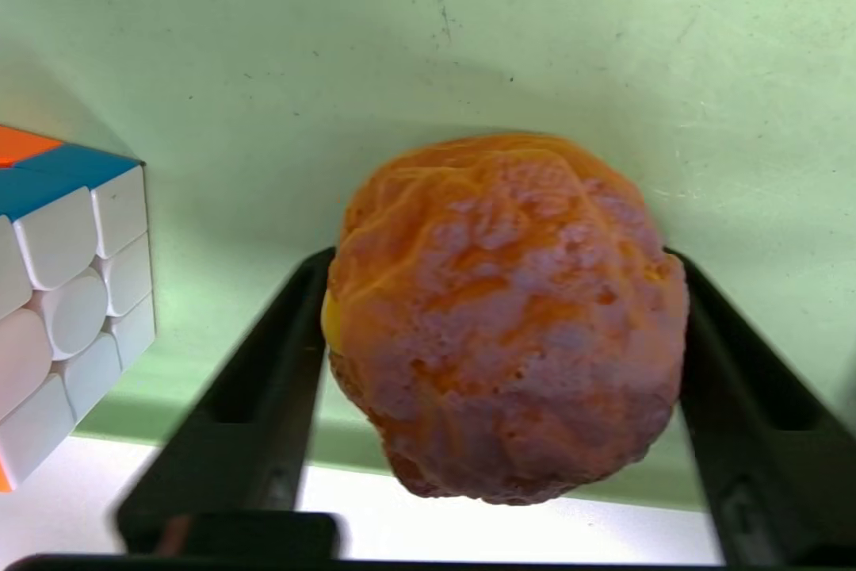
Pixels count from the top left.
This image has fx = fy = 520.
### Does the round brown bun measure less than 2 centimeters from side to side?
no

